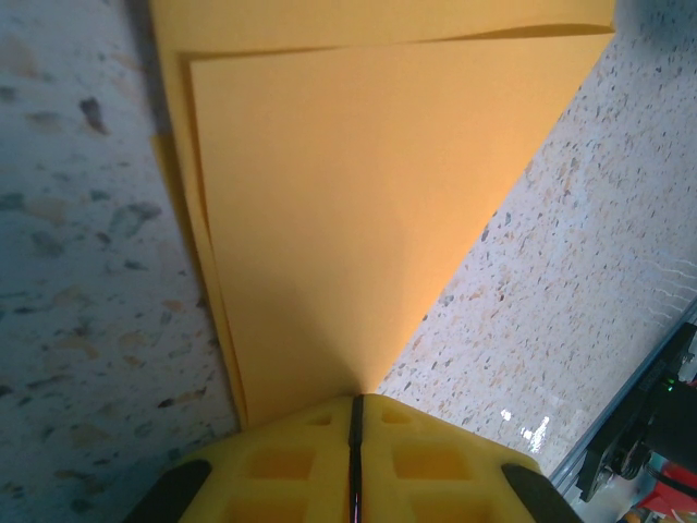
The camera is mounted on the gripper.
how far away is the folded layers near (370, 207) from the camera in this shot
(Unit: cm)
7.3 cm
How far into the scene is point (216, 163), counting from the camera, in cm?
5.2 cm
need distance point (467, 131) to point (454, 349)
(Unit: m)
0.060 m
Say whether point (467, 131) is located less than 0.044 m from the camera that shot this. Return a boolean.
false
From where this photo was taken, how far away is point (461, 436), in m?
0.070 m
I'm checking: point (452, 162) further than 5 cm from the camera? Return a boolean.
true
